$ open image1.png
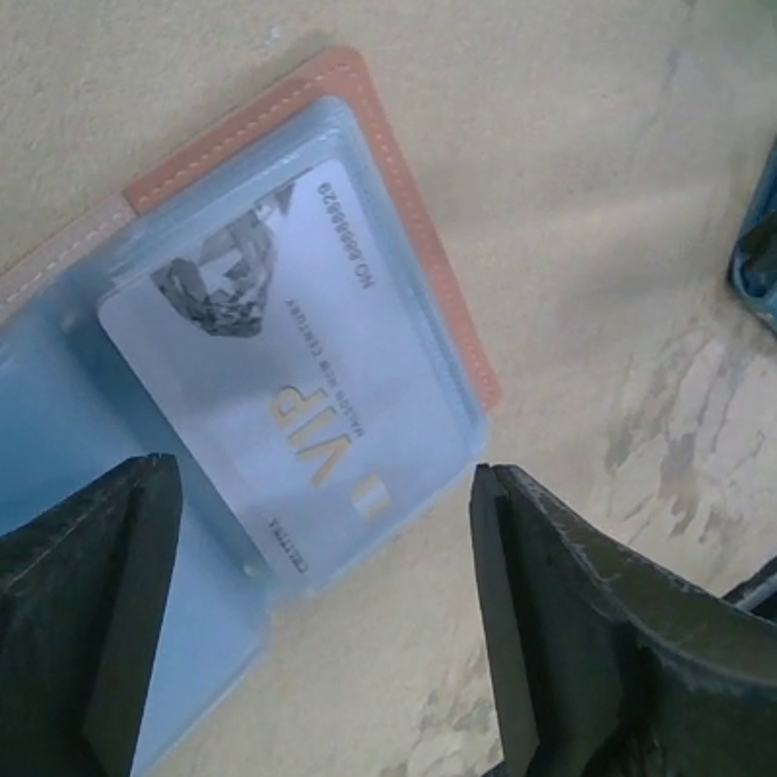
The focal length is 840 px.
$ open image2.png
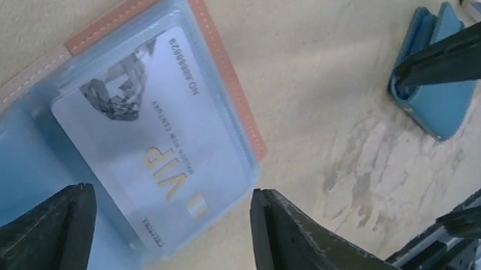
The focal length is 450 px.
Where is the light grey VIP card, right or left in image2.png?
Left
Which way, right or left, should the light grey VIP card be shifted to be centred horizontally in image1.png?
Right
